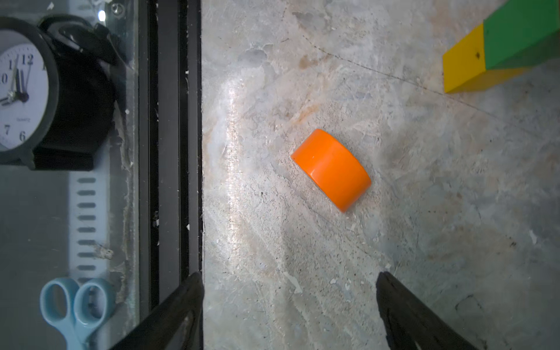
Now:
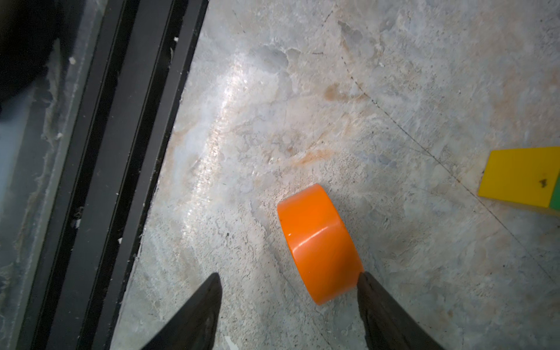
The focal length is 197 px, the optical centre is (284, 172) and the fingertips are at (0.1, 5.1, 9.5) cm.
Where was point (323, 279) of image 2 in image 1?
[343, 191]
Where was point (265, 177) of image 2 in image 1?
[275, 141]
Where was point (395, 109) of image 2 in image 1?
[355, 55]
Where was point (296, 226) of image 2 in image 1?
[311, 160]
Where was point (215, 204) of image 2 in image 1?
[246, 174]
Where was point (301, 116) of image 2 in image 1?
[287, 88]
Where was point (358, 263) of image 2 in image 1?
[367, 177]
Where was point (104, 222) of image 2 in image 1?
[175, 213]
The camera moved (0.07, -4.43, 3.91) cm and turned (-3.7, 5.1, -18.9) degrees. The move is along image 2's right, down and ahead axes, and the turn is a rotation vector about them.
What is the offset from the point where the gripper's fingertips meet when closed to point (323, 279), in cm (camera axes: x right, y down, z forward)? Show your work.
Match in image 1: (343, 191)
Lens distortion: small
Without the rotation = (343, 191) rotated by (3.7, -5.1, 18.9) degrees = (317, 193)
Shift in y = 193 - 279 = -86 px
Pixels from centre = 193 - 172 = 21 px
Depth = (focal length × move down - pixels from centre × move ahead) / shift = (197 × (-4.43) - 21 × 3.91) / (-86) = (-872.71 - 82.11) / (-86) = -954.82 / (-86) = 11.1 cm
Right of the camera ≈ 2.2 cm
Down from the camera ≈ 5.6 cm
From the fingertips = (right, down, depth) - fingertips = (2.2, 5.6, 11.1) - (0.1, 5.1, 9.5) = (2.1, 0.5, 1.6) cm
Would closing now pinch that exact spot? maybe
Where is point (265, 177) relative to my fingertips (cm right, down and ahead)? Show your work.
Match in image 1: (275, 141)
Lens distortion: small
Without the rotation = (275, 141) rotated by (3.7, -5.1, 18.9) degrees = (270, 124)
Shift in y = 124 - 177 = -53 px
Pixels from centre = 124 - 172 = -48 px
Depth = (focal length × move down - pixels from centre × move ahead) / shift = (197 × (-4.43) - (-48) × 3.91) / (-53) = (-872.71 - (-187.68)) / (-53) = -685.03 / (-53) = 12.9 cm
Right of the camera = (x - centre x) × depth / focal length = (265 - 284) × 12.9 / 197 = -1.2 cm
Down from the camera = (y - centre y) × depth / focal length = (177 - 172) × 12.9 / 197 = 0.3 cm
From the fingertips = (right, down, depth) - fingertips = (-1.2, 0.3, 12.9) - (0.1, 5.1, 9.5) = (-1.3, -4.8, 3.4) cm
Would closing now pinch that exact spot? no
